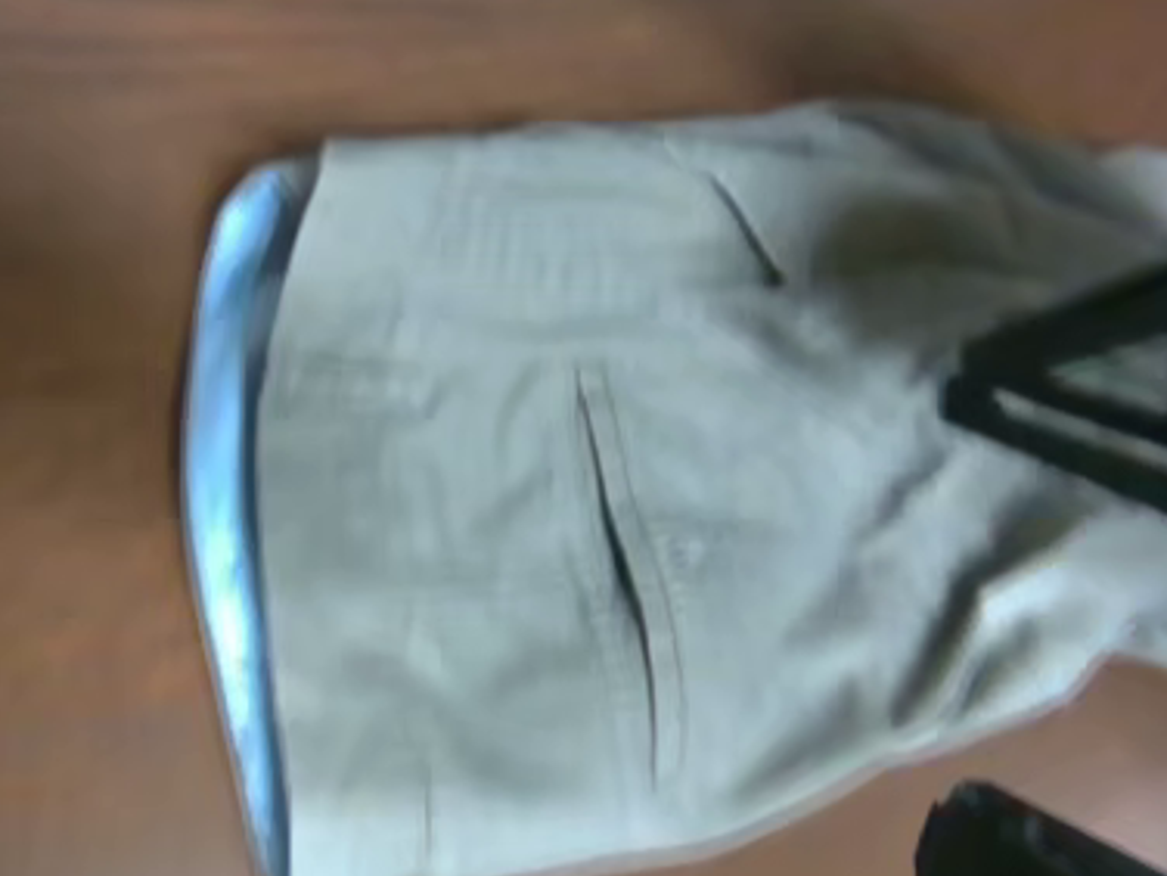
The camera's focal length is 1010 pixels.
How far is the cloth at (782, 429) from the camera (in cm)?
36.8
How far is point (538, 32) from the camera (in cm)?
38.5
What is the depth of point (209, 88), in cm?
32.4
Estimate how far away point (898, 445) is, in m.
0.38
